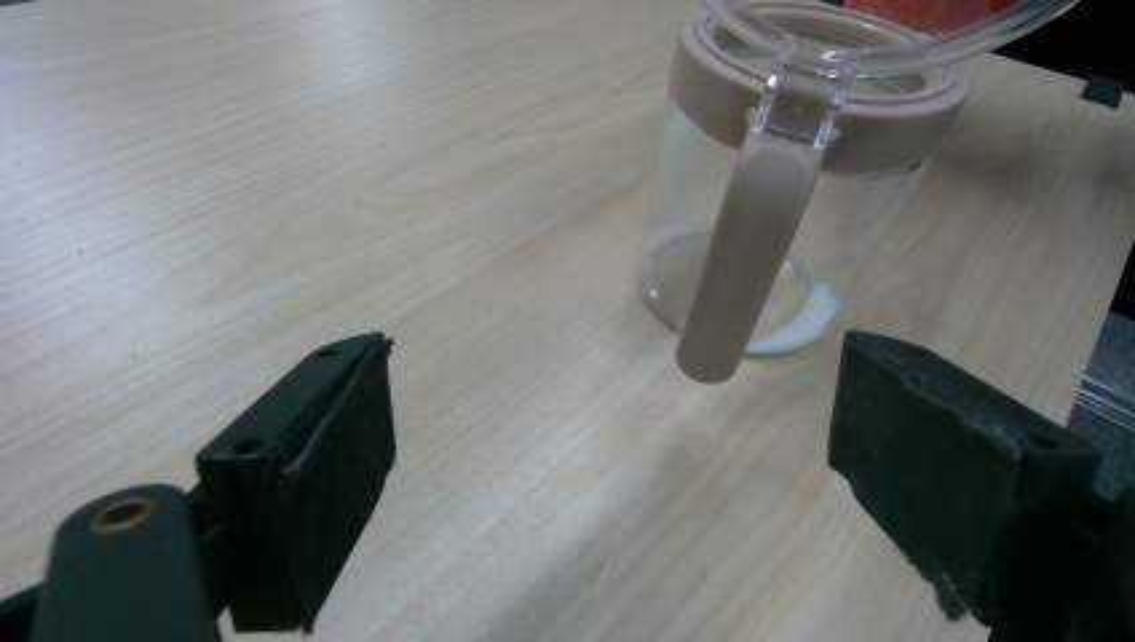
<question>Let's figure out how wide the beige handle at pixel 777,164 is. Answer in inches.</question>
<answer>0.6 inches</answer>
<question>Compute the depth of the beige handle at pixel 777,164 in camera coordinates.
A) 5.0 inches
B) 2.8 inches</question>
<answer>A) 5.0 inches</answer>
